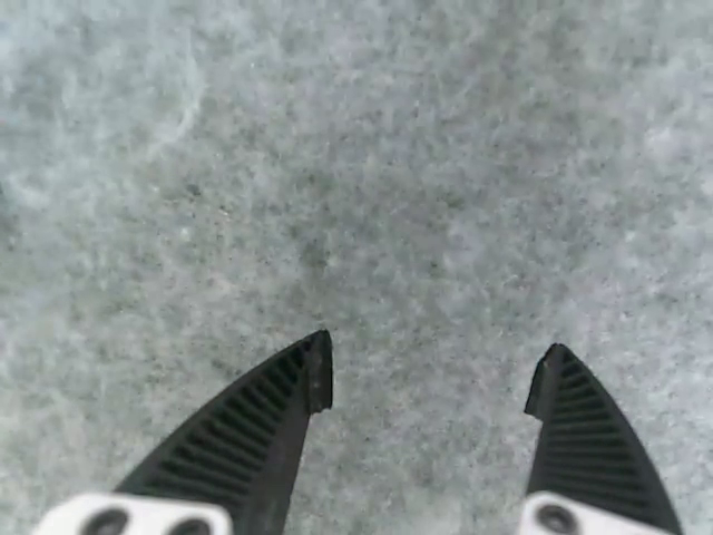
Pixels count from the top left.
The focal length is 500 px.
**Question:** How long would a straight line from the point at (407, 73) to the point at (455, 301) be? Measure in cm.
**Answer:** 5.7

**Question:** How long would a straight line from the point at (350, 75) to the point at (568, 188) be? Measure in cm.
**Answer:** 6.0

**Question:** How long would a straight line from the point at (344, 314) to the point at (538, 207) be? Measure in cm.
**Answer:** 5.5

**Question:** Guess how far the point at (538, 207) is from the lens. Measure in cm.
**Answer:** 12.6

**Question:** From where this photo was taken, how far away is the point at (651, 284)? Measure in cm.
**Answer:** 13.1

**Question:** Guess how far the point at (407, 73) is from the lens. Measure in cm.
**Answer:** 11.8

